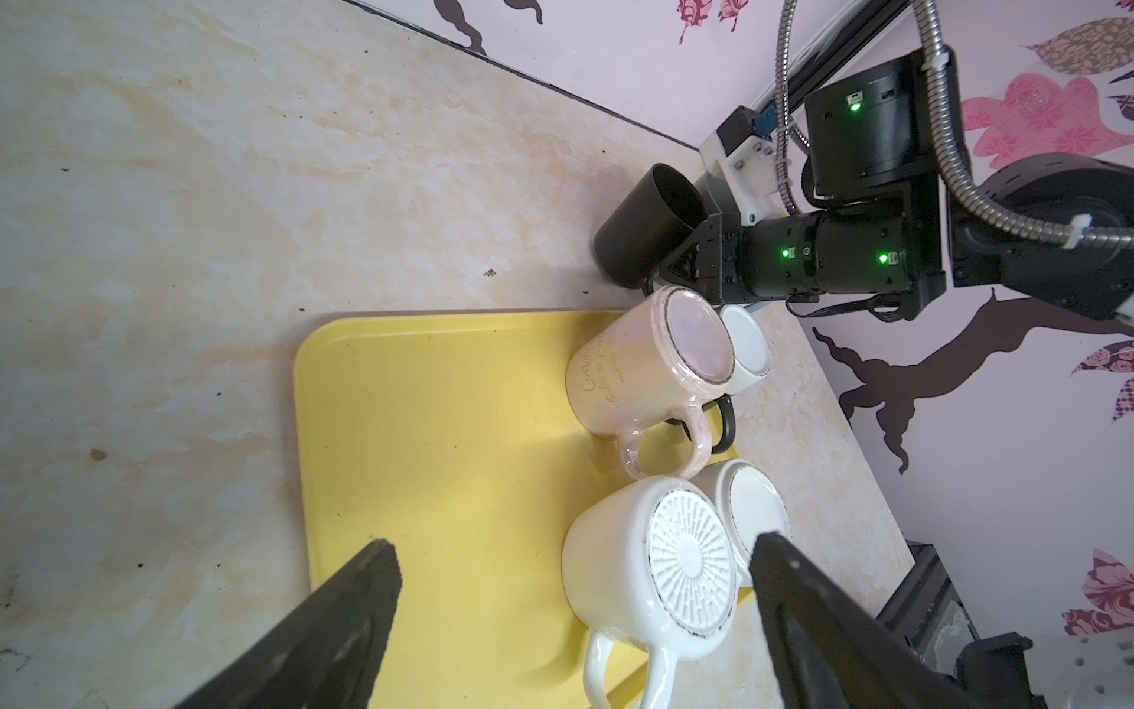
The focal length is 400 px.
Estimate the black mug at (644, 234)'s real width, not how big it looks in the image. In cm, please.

About 7.0 cm, judging by the image.

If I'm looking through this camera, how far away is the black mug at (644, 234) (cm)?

The camera is 39.0 cm from the black mug at (644, 234).

